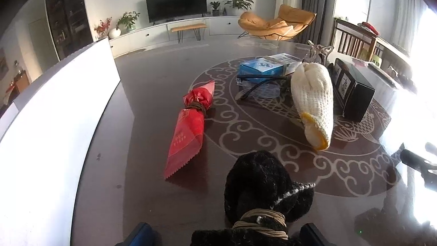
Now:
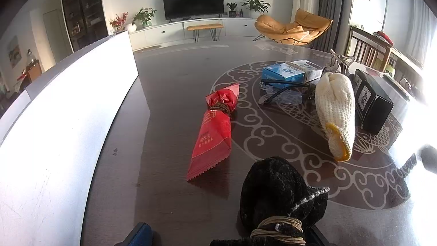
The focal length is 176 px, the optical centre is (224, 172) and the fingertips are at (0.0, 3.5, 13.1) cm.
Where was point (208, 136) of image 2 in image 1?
[181, 135]
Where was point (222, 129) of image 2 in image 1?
[194, 126]
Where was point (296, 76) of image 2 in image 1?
[274, 70]
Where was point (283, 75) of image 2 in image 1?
[260, 69]
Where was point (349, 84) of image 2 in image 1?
[325, 72]
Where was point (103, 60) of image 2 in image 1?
[85, 68]
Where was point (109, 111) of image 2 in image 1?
[91, 117]
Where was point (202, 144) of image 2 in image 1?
[177, 142]
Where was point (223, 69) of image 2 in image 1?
[202, 68]
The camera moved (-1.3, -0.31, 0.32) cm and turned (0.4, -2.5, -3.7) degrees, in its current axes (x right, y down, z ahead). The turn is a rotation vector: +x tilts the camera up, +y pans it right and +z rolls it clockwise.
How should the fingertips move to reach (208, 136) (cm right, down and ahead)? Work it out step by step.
Same point in image 1: (181, 135)
Lens distortion: small
Corrected for the turn = (181, 135) rotated by (-0.4, 2.5, 3.7) degrees = (192, 134)
Parallax in x = 192 - 208 = -16 px
Pixels from centre = 192 - 224 = -32 px
Depth = (focal length * move right - pixels from centre * move ahead) / parallax = (176 * (-1.3) - (-32) * 0.32) / (-16) = (-228.8 - (-10.24)) / (-16) = -218.56 / (-16) = 13.7 cm
Right of the camera = (x - centre x) * depth / focal length = (208 - 224) * 13.7 / 176 = -1.2 cm
Down from the camera = (y - centre y) * depth / focal length = (136 - 172) * 13.7 / 176 = -2.8 cm
From the fingertips = (right, down, depth) - fingertips = (-1.2, -2.8, 13.7) - (0.0, 3.5, 13.1) = (-1.2, -6.3, 0.6) cm
Is that point where the fingertips would close? no
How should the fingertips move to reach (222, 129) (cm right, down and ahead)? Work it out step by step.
Same point in image 1: (194, 126)
Lens distortion: too large to triangulate
Estimated depth: about 13.7 cm
Right of the camera = (x - centre x) * depth / focal length = (222 - 224) * 13.7 / 176 = -0.2 cm
Down from the camera = (y - centre y) * depth / focal length = (129 - 172) * 13.7 / 176 = -3.3 cm
From the fingertips = (right, down, depth) - fingertips = (-0.2, -3.3, 13.7) - (0.0, 3.5, 13.1) = (-0.2, -6.8, 0.6) cm
Is that point where the fingertips would close? no
